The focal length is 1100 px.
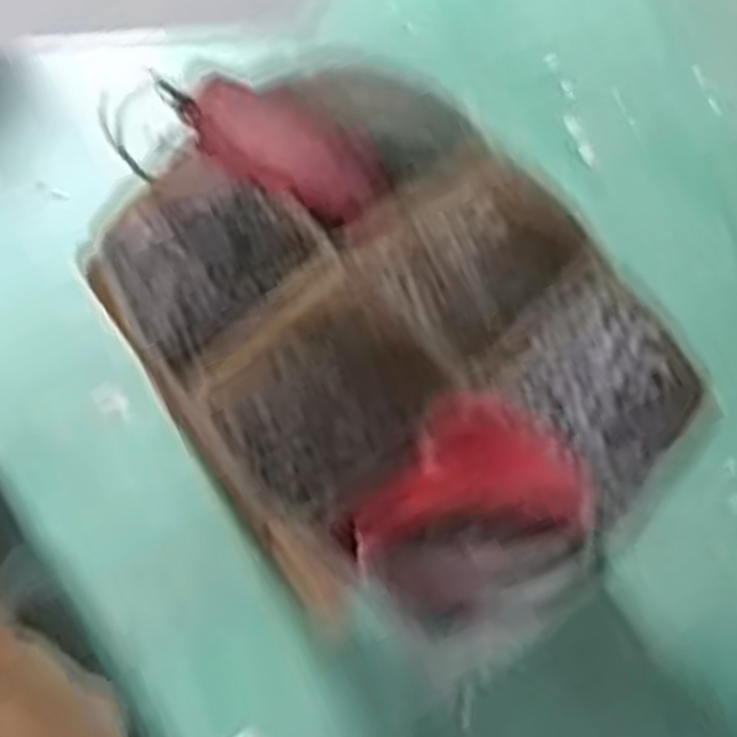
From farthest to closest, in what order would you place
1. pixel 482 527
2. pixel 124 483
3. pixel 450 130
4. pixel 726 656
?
pixel 124 483 → pixel 726 656 → pixel 450 130 → pixel 482 527

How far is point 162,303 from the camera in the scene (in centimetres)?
77.0

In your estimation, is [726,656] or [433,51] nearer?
[726,656]

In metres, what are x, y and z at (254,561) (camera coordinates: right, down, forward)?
(-0.115, 0.193, 1.193)

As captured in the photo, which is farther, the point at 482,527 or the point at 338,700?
the point at 338,700

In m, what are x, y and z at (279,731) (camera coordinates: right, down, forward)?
(-0.083, 0.340, 1.130)

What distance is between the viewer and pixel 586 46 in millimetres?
1311

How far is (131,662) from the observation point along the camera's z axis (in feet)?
3.89

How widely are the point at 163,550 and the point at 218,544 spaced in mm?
59

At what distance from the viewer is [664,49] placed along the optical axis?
1.30 meters

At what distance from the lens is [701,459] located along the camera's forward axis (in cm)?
119.4

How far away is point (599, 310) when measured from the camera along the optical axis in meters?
0.77

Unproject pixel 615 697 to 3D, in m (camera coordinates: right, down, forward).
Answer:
(0.241, 0.314, 1.120)

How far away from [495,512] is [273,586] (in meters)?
0.55

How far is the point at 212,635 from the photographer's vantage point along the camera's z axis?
3.881ft

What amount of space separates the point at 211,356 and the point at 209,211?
11.8 centimetres

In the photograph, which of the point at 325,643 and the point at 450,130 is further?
the point at 325,643

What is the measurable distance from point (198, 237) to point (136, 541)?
0.52m

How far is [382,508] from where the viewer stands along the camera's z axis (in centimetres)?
69.2

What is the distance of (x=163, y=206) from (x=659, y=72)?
75.2cm

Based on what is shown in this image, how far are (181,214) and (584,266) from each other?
29.1cm

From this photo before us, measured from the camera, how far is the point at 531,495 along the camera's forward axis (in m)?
0.69

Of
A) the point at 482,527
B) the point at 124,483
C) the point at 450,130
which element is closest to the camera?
the point at 482,527
